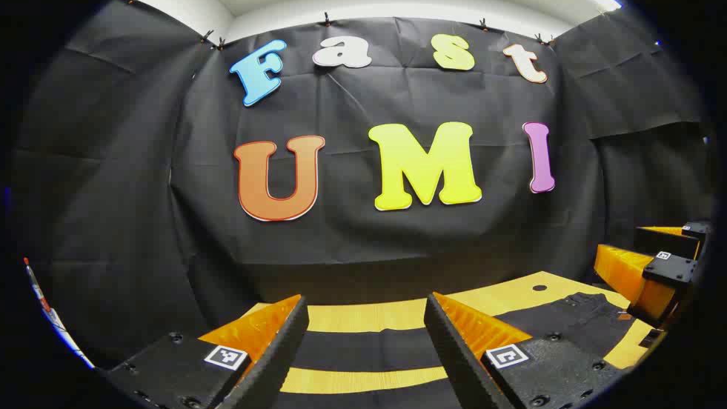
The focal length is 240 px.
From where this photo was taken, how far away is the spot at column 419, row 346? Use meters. 0.376 m
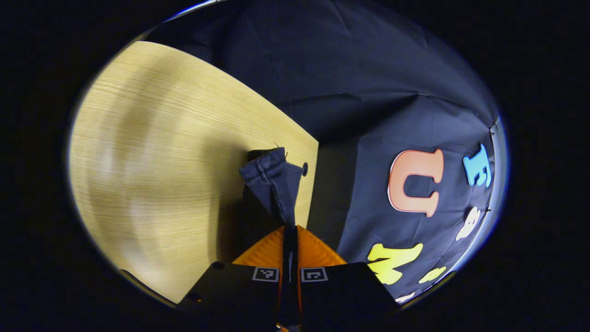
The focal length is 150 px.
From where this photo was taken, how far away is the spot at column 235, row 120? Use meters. 0.218 m
